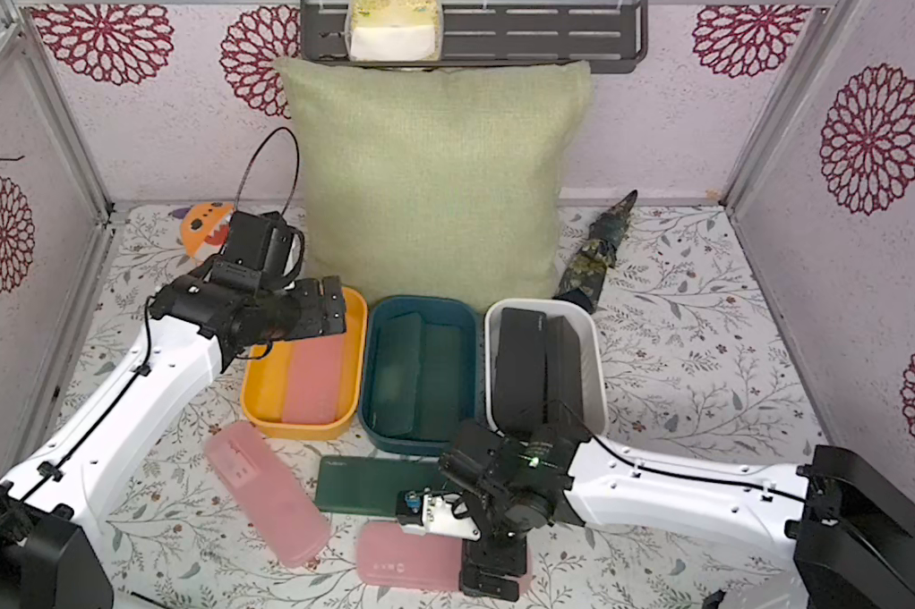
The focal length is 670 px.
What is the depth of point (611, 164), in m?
1.233
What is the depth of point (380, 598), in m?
0.812
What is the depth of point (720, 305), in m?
1.100
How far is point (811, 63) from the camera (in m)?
1.023
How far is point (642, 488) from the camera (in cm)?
53.1
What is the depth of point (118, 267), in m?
1.149
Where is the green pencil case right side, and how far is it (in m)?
(397, 336), 1.024 m
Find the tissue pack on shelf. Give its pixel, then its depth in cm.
(384, 25), 92.1 cm
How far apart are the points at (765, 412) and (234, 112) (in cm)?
95.4
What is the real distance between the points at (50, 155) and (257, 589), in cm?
77.7
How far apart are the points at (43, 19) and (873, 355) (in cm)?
129.4
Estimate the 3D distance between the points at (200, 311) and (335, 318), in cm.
21.1
